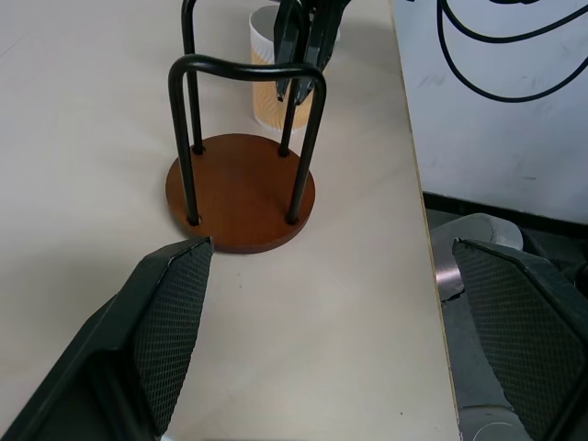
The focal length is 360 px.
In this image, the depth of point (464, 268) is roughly 0.099 m.
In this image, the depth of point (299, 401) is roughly 0.205 m.
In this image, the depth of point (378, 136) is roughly 0.346 m.
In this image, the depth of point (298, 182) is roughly 0.213 m.
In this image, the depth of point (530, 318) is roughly 0.071 m.
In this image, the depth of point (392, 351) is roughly 0.229 m.
